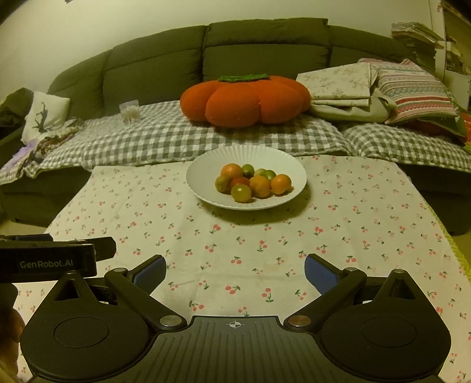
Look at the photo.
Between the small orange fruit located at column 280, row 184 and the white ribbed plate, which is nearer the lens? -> The small orange fruit.
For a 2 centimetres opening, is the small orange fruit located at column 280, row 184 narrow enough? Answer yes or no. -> No.
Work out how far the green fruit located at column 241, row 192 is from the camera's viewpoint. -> 32.7 centimetres.
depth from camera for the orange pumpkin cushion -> 44.5 centimetres.
